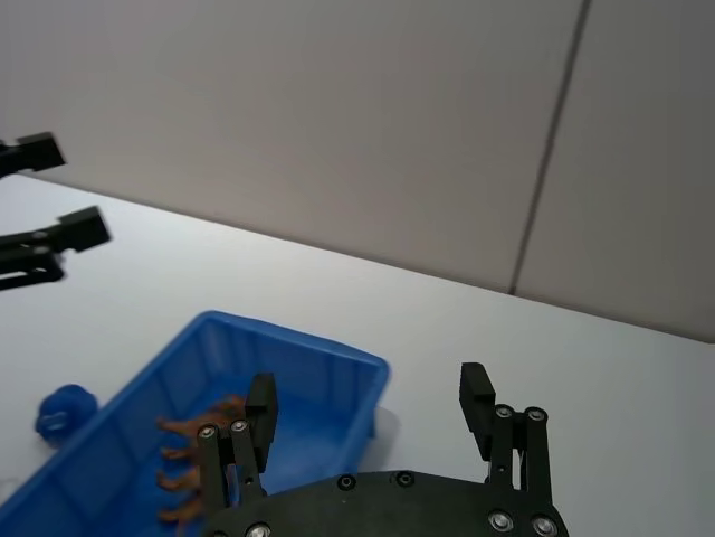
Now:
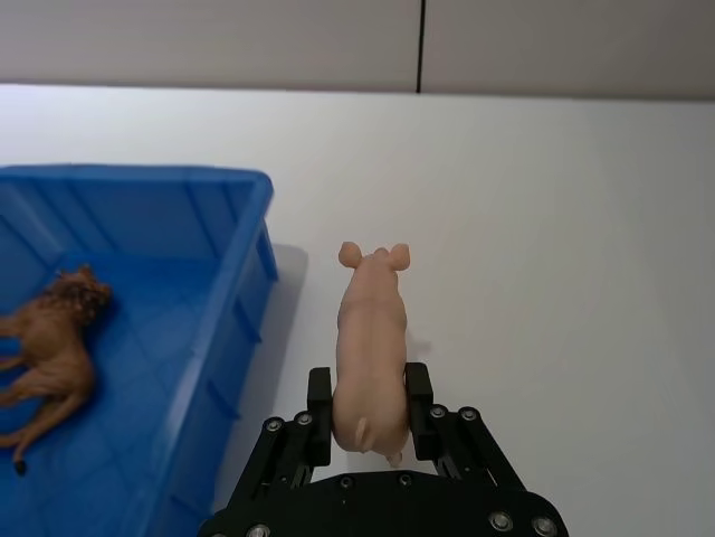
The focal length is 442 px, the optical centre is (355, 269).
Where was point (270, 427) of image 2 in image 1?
out of view
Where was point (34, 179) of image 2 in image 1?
[228, 324]
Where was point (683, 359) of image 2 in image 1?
out of view
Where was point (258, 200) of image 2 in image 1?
[380, 381]
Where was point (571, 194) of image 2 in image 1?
[633, 422]
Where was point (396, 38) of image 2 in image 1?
[500, 252]
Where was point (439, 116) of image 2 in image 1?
[526, 321]
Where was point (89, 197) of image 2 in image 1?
[259, 345]
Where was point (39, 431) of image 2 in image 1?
[189, 516]
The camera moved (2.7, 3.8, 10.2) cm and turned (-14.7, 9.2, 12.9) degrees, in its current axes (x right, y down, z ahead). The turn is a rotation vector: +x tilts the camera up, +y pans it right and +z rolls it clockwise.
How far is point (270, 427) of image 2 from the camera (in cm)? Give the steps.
Same point in image 1: out of view, so can't triangulate
Depth by eye ≈ 14.5 cm
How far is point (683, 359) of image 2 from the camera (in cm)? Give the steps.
Same point in image 1: out of view, so can't triangulate
Depth by eye ≈ 24.8 cm
